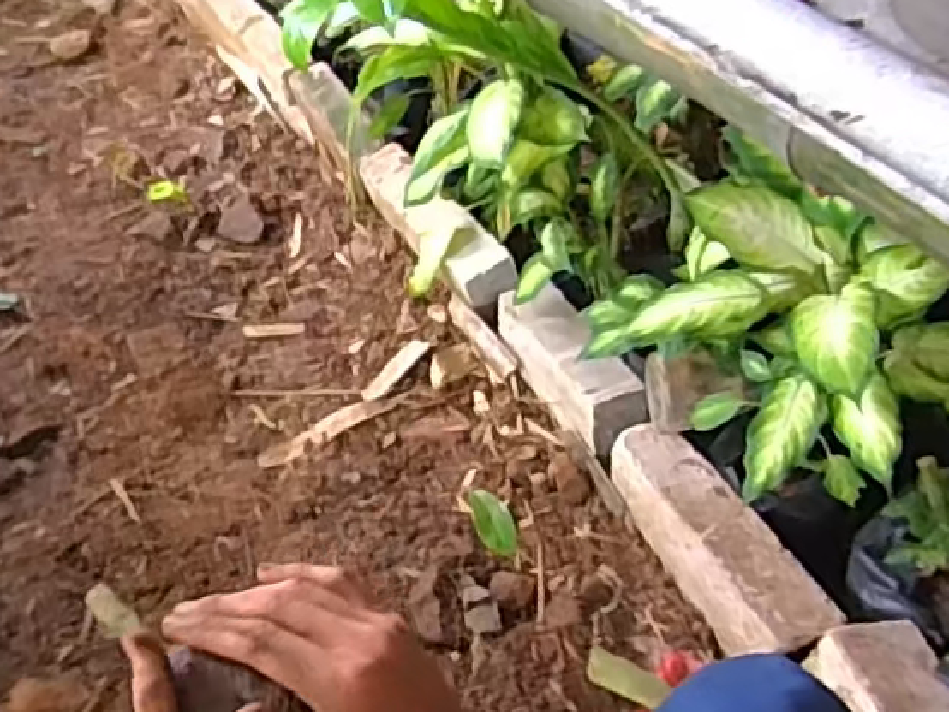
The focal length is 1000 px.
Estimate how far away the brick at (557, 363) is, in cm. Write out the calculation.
Endpoints: (502, 294), (626, 429)
Physical size ~ 23.1 cm
Size in pixels = sqrt((626 - 502)**2 + (429 - 294)**2) = 183 px
Depth = focal length * physical size / size in pixels = 1000 * 23.1 / 183 = 126.2 cm
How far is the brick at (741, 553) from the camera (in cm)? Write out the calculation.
Endpoints: (617, 436), (798, 648)
Physical size ~ 30.2 cm
Size in pixels = sqrt((798 - 617)**2 + (648 - 436)**2) = 279 px
Depth = focal length * physical size / size in pixels = 1000 * 30.2 / 279 = 108.2 cm
